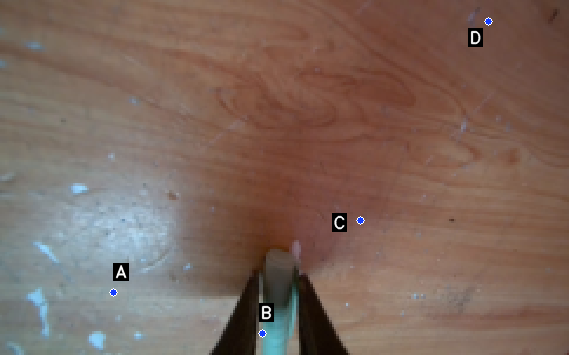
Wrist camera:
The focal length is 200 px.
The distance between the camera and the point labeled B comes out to 0.097 m.
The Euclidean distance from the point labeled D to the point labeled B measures 0.165 m.
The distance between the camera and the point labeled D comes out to 0.085 m.
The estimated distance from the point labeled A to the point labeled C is 0.113 m.
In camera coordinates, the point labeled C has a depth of 0.101 m.
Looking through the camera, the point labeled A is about 0.082 m away.
